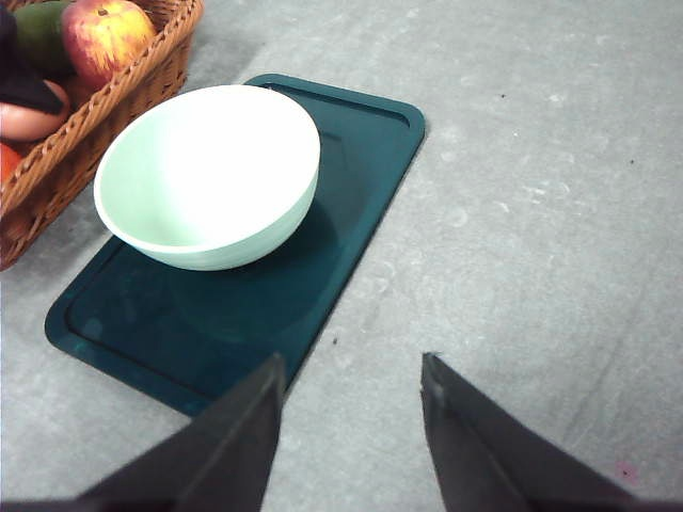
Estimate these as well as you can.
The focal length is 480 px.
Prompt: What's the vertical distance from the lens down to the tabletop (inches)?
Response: 10.3

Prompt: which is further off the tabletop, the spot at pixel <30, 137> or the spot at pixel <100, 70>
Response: spot at pixel <100, 70>

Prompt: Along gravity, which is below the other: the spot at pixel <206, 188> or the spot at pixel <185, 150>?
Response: spot at pixel <206, 188>

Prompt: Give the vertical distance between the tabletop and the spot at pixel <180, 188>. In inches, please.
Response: 1.1

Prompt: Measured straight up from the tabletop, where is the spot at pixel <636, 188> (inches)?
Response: 0.0

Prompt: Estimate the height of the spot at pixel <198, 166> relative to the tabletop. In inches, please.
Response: 1.2

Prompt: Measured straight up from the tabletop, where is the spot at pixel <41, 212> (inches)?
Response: 0.8

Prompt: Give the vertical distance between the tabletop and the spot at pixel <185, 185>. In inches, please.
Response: 1.1

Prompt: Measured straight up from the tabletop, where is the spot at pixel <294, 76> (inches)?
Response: 0.0

